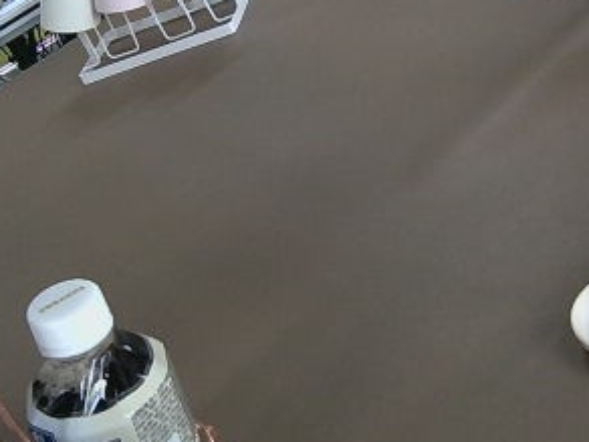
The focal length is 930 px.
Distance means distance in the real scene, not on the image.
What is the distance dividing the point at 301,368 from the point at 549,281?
6.69 inches

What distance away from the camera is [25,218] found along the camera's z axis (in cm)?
97.8

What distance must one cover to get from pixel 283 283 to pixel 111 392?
1.089ft

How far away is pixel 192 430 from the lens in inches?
16.29

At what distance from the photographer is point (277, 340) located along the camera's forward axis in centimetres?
65.2

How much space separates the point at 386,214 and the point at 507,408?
9.02 inches

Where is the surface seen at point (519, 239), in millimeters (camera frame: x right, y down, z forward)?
(152, 12, 628)

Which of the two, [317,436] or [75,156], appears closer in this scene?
[317,436]

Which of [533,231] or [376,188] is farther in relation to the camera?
[376,188]

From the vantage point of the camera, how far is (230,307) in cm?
70.5

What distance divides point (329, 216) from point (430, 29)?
293mm

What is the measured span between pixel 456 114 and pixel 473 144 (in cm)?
5.5

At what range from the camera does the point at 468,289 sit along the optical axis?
0.611 m

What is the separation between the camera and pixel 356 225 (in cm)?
72.0

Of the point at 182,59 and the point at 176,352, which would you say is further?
the point at 182,59

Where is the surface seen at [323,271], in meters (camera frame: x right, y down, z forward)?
(0.022, 0.037, 0.691)

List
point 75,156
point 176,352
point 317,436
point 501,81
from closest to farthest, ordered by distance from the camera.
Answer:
point 317,436
point 176,352
point 501,81
point 75,156

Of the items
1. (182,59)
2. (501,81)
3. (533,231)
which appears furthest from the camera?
(182,59)

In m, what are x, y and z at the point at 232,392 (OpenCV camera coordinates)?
(-0.041, 0.115, 0.628)

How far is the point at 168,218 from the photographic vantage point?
0.852 meters

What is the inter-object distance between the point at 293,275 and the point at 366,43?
0.364 m

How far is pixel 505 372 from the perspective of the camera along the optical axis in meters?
0.542

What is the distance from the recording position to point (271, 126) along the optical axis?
0.915 metres
